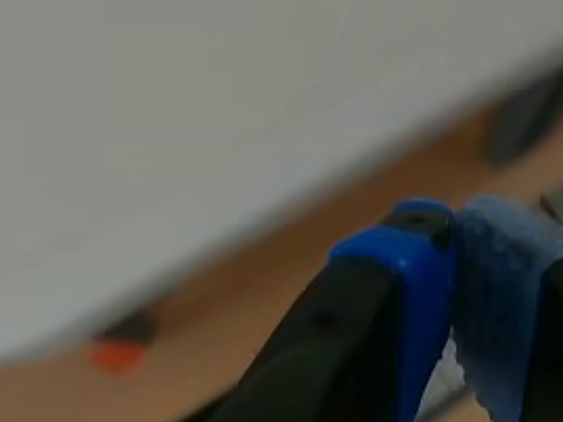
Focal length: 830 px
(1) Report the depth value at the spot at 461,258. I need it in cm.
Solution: 12.4 cm
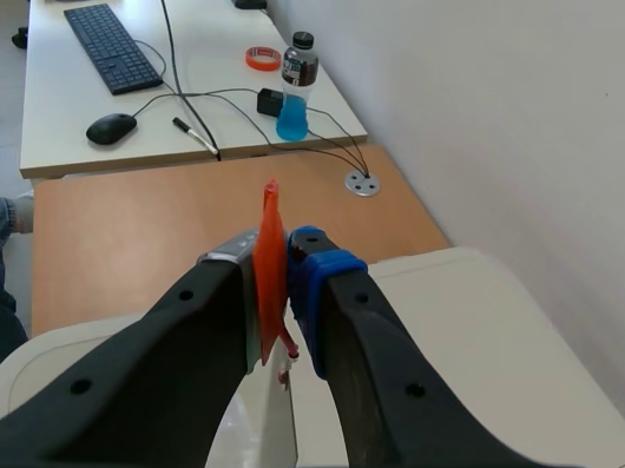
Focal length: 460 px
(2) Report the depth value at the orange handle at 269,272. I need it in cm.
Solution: 11.5 cm
